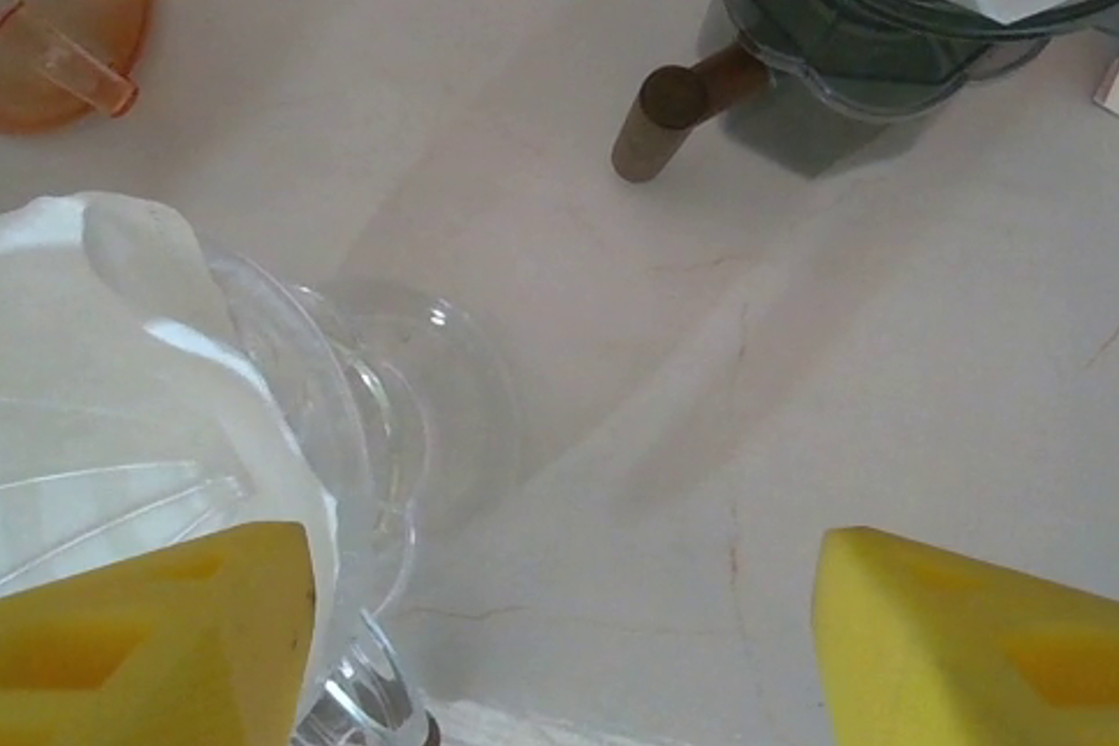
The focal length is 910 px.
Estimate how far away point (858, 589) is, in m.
0.08
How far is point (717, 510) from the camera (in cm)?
32.8
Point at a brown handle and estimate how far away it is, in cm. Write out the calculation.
Position in the image: (677, 100)
Opposite edges: (653, 72), (696, 126)
Apparent size = √((696 - 653)² + (126 - 72)²) = 69 px
Real size ≈ 2.0 cm
Distance from the camera = focal length · real size / apparent size = 910 · 2.0 / 69 = 26.4 cm
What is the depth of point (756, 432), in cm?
33.1
